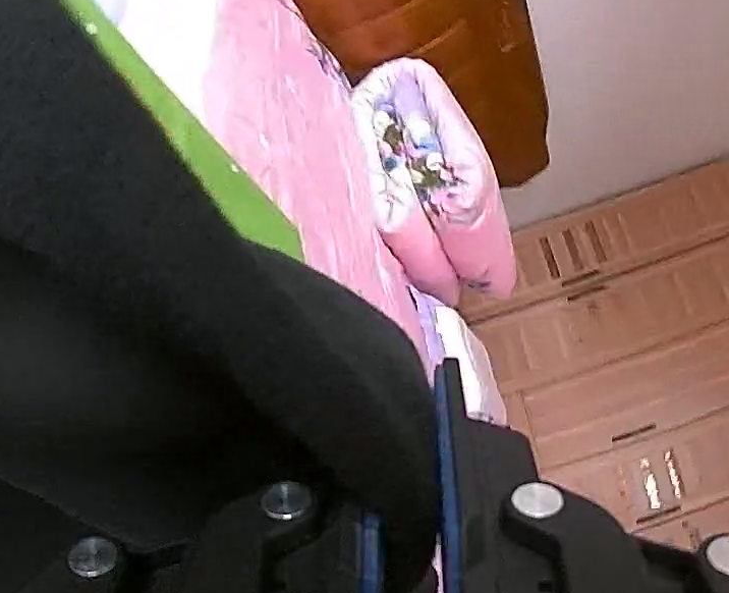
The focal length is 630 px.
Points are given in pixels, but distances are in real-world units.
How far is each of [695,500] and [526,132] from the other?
168.2cm

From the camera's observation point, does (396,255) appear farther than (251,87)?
Yes

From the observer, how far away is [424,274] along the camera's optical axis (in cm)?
165.7

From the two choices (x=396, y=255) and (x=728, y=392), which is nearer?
(x=396, y=255)

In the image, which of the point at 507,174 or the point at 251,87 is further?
the point at 507,174

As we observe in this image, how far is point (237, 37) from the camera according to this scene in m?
0.957

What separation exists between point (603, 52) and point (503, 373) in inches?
57.77

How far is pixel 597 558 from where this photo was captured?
0.228 ft

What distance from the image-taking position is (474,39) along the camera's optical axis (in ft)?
5.641

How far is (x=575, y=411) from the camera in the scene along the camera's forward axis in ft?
8.628

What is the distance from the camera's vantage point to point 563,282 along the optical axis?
284.4 cm

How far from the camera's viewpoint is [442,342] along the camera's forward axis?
166.4cm

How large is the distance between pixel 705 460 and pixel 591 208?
132.2 cm

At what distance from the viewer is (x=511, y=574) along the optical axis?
0.245 feet

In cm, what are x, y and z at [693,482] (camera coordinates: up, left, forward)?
(-82.1, -136.1, 232.5)

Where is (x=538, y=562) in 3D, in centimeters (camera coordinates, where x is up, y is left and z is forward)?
(-3.6, -2.2, 7.6)

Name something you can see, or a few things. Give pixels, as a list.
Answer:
- bed (297, 105)

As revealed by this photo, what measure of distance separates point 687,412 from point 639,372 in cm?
28.4
